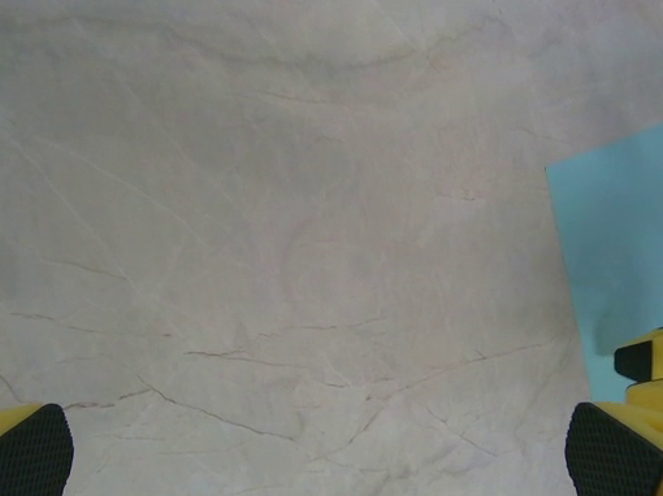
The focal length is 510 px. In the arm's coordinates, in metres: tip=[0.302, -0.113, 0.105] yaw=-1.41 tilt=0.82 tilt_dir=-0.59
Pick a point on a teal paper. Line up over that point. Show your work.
Teal paper: at (619, 195)
Going straight down, the gripper lands at: (154, 370)
Error right in the picture ~ 0.312 m
Error up in the picture ~ 0.088 m
Picture right, in the arm's axes = (cos(yaw), sin(yaw)) = (cos(-1.41), sin(-1.41)) = (0.160, -0.987)
Picture up, in the arm's axes = (-sin(yaw), cos(yaw)) = (0.987, 0.160)
Move = error right * picture right + error up * picture up = 0.312 * (0.160, -0.987) + 0.088 * (0.987, 0.160) = (0.137, -0.294) m
New position = tip + move = (0.302, -0.113) + (0.137, -0.294) = (0.439, -0.407) m
Length of the move = sqrt(0.137**2 + (-0.294)**2) = 0.324 m
Lined up before the move (within 0.02 m)? 0.324 >= 0.02, so no
